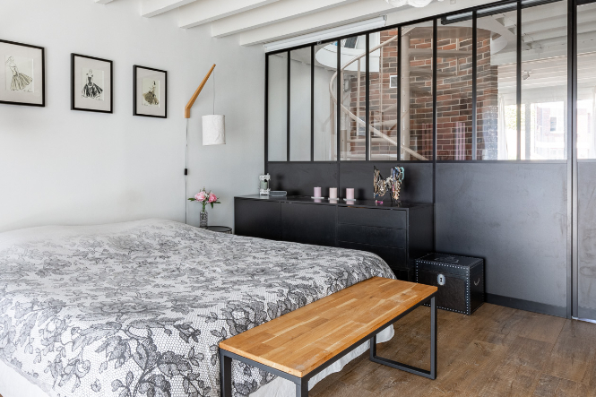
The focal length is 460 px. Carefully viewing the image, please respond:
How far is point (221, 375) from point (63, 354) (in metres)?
0.57

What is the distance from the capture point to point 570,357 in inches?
119

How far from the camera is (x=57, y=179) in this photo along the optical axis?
3244mm

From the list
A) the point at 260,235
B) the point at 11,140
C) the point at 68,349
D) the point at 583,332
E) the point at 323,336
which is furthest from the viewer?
the point at 260,235

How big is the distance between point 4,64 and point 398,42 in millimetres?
3340

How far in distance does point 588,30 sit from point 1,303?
4225 mm

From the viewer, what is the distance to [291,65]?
510cm

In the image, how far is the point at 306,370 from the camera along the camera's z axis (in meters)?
1.52

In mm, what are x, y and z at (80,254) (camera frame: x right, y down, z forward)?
(-1368, 353, 2741)

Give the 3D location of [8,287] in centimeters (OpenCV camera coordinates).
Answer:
(-139, 43, 206)

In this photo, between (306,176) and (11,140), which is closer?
(11,140)

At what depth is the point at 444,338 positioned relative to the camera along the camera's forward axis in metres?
3.25

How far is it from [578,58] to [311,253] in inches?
99.9

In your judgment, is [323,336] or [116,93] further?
[116,93]

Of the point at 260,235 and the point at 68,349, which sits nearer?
the point at 68,349

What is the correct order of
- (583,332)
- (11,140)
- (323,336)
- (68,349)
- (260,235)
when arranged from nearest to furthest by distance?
(68,349), (323,336), (11,140), (583,332), (260,235)

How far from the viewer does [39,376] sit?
1620 millimetres

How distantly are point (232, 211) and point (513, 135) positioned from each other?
2.73m

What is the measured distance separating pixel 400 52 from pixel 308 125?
3.93 ft

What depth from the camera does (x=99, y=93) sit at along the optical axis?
138 inches

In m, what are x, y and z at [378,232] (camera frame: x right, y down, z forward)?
(0.67, 0.28, 4.08)

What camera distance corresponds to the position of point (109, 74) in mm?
3565

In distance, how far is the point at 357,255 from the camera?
292cm
